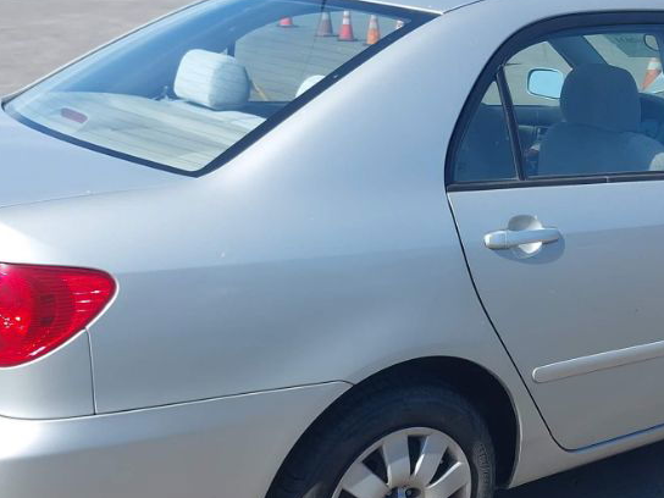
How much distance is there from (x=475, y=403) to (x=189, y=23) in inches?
63.5

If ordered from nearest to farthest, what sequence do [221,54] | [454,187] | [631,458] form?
[454,187], [221,54], [631,458]

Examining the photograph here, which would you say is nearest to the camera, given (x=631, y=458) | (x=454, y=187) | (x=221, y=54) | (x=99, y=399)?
(x=99, y=399)

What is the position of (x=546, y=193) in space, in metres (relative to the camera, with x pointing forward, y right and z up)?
(3.01, 0.60, 0.15)

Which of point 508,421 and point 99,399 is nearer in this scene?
point 99,399

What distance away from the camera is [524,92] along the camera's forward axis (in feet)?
11.2

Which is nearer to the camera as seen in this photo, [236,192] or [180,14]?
[236,192]

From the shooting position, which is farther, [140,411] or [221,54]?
[221,54]

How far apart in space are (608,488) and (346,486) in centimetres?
145

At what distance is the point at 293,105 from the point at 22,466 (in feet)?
3.65

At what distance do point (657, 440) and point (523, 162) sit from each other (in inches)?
43.0

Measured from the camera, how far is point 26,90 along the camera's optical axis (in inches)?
146

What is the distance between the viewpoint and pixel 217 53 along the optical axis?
3.39 metres

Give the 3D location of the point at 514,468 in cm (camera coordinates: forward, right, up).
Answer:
(312, 54, -64)

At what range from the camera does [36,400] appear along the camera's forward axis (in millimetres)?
2330

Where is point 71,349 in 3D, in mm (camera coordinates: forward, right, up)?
(2326, -550, -215)

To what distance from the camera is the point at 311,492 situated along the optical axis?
105 inches

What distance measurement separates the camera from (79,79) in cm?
361

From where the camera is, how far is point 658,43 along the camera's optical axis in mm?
3497

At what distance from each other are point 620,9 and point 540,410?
1288 millimetres

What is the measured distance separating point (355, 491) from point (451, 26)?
1.29 meters

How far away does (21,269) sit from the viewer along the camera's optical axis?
91.9 inches

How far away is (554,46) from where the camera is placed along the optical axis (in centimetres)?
331
